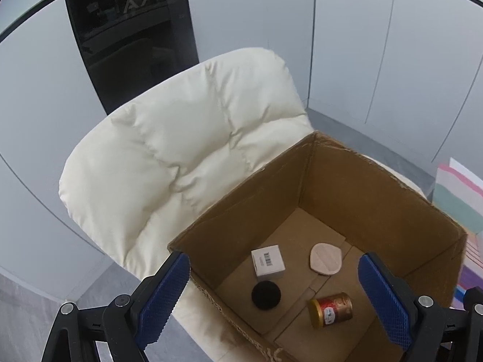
(1) Where in the image can you see a black round lid?
Solution: (x=266, y=295)
(2) Estimate depth: the open cardboard box at (x=395, y=201).
Solution: By my estimate, the open cardboard box at (x=395, y=201) is 12.1 inches from the camera.
(3) How wide is the white barcoded carton, so I know how far to open the claw?
Solution: The white barcoded carton has a width of 2.1 inches.
(4) Point to the cream chair.
Solution: (x=180, y=151)
